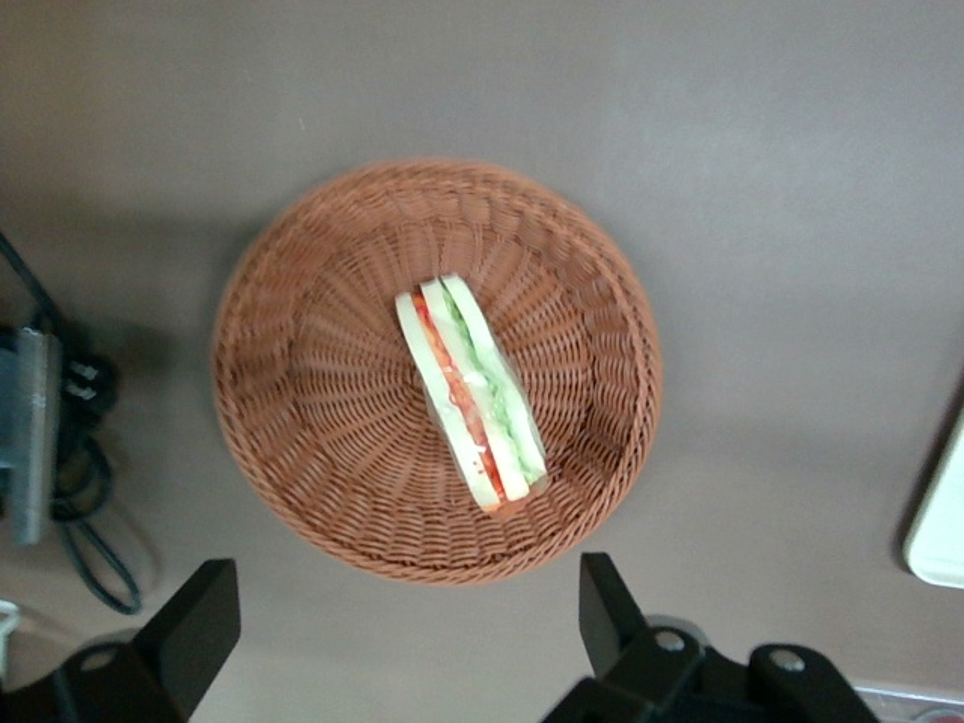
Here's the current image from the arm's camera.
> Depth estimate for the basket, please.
421 mm.
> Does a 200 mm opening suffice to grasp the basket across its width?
No.
